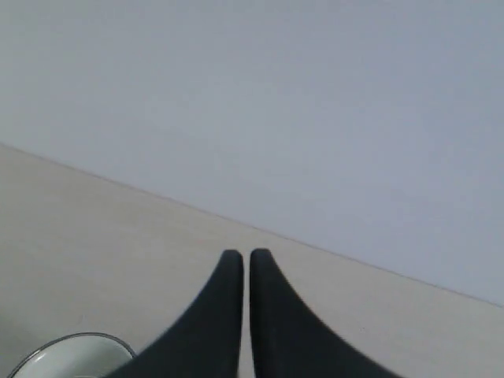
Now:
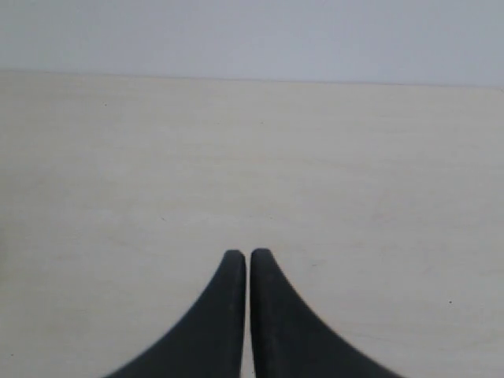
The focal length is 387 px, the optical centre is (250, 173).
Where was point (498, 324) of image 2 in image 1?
out of view
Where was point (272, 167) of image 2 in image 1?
out of view
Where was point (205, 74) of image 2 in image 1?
[326, 249]
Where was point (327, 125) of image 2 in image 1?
[435, 356]
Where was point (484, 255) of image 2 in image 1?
out of view
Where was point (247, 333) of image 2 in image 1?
on the gripper
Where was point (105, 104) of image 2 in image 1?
hidden
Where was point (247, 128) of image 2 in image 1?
[356, 336]
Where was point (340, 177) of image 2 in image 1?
out of view
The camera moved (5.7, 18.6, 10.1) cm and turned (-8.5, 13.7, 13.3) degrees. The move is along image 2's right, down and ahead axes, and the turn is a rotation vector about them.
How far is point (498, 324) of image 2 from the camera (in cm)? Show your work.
Match in image 1: out of view, so can't triangulate
Depth ~ 28.8 cm
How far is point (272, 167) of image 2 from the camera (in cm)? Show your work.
Match in image 1: out of view, so can't triangulate
Depth ~ 45.0 cm
